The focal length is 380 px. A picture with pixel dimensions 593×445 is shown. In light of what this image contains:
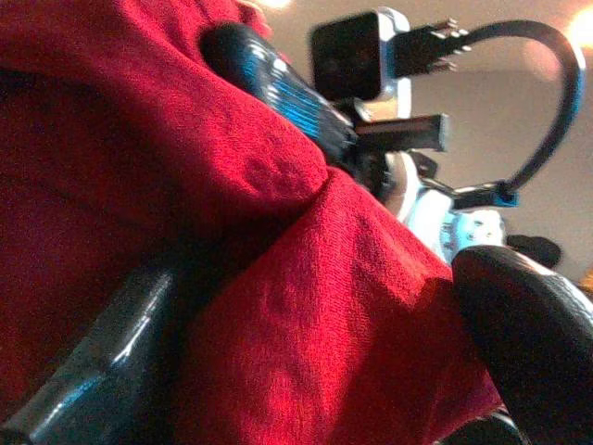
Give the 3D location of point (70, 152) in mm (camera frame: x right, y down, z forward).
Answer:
(-49, -15, 79)

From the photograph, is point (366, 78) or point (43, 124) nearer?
point (43, 124)

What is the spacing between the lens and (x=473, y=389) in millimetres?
81

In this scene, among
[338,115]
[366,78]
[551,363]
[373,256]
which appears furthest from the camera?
[366,78]

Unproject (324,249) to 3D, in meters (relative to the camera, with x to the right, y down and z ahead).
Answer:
(0.005, 0.005, 0.077)

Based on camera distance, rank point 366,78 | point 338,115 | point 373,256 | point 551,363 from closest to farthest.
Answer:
point 551,363
point 373,256
point 338,115
point 366,78

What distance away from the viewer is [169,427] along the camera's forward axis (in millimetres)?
64

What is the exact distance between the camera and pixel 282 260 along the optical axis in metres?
0.07

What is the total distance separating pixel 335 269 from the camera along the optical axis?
0.08 meters

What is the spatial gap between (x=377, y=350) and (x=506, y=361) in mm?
25

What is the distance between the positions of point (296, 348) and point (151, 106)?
5.1 cm

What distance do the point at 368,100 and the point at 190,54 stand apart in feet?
0.34

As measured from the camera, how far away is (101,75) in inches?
2.67

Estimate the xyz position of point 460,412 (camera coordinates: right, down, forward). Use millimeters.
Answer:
(35, 41, 82)

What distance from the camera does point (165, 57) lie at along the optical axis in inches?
2.74

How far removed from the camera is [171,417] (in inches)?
2.51

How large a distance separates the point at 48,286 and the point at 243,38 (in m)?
0.07

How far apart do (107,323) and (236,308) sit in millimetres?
21

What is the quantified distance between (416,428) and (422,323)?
0.02 metres

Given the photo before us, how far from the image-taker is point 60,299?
0.08 meters

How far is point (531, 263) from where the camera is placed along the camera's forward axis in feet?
0.24

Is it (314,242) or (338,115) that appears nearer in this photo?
(314,242)

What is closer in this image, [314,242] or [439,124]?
[314,242]
